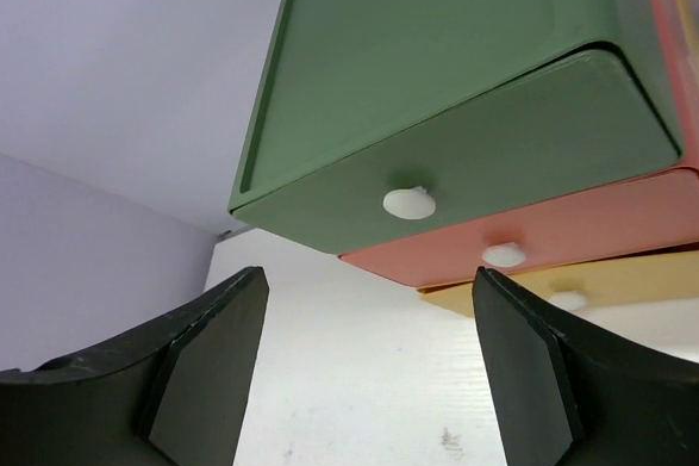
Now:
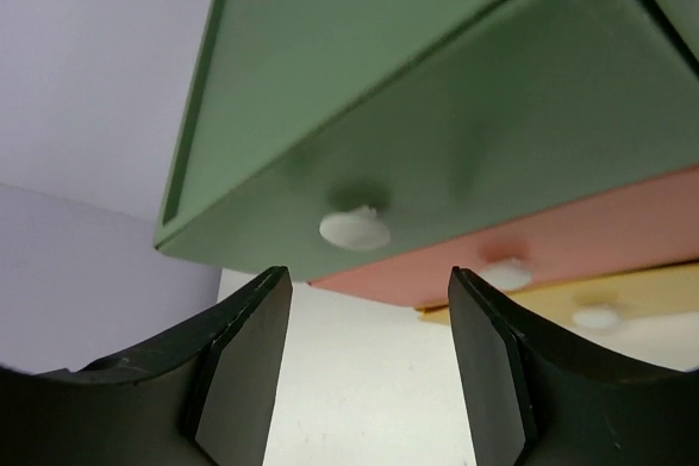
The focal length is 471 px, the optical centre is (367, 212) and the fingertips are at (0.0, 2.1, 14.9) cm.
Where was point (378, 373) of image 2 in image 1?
[371, 352]
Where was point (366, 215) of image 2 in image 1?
[420, 191]
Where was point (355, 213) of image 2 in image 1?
[413, 190]
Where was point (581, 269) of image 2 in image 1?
[562, 256]
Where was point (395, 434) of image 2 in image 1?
[383, 406]
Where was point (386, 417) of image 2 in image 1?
[375, 392]
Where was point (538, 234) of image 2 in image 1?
[533, 222]
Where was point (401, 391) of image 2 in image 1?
[393, 368]
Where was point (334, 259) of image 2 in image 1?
[378, 230]
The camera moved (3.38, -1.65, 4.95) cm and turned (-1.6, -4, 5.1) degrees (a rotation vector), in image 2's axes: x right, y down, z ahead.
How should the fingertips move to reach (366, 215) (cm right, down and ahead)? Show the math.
Same point in image 1: (420, 191)
Lens distortion: small
Without the rotation = (420, 191) rotated by (1.6, 4, -5.1) degrees = (451, 171)
Parallax in x = 451 - 366 = 85 px
Pixels from centre = 451 - 367 = 84 px
Depth = (focal length * move right - pixels from centre * move ahead) / parallax = (471 * 3.38 - 84 * 4.95) / 85 = (1591.98 - 415.8) / 85 = 1176.18 / 85 = 13.8 cm
Right of the camera = (x - centre x) * depth / focal length = (366 - 367) * 13.8 / 471 = 0.0 cm
Down from the camera = (y - centre y) * depth / focal length = (215 - 212) * 13.8 / 471 = 0.1 cm
From the fingertips = (right, down, depth) - fingertips = (0.0, 0.1, 13.8) - (0.0, 2.1, 14.9) = (0.0, -2.0, -1.1) cm
If I closed now, would that point be between the fingertips? no
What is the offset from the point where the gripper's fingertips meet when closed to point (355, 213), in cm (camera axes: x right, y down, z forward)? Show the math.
Same point in image 1: (413, 190)
Lens distortion: small
Without the rotation = (413, 190) rotated by (1.6, 4, -5.1) degrees = (444, 171)
Parallax in x = 444 - 355 = 89 px
Pixels from centre = 444 - 367 = 77 px
Depth = (focal length * move right - pixels from centre * move ahead) / parallax = (471 * 3.38 - 77 * 4.95) / 89 = (1591.98 - 381.15) / 89 = 1210.83 / 89 = 13.6 cm
Right of the camera = (x - centre x) * depth / focal length = (355 - 367) * 13.6 / 471 = -0.3 cm
Down from the camera = (y - centre y) * depth / focal length = (213 - 212) * 13.6 / 471 = 0.0 cm
From the fingertips = (right, down, depth) - fingertips = (-0.3, 0.0, 13.6) - (0.0, 2.1, 14.9) = (-0.3, -2.1, -1.3) cm
If I closed now, would that point be between the fingertips? no
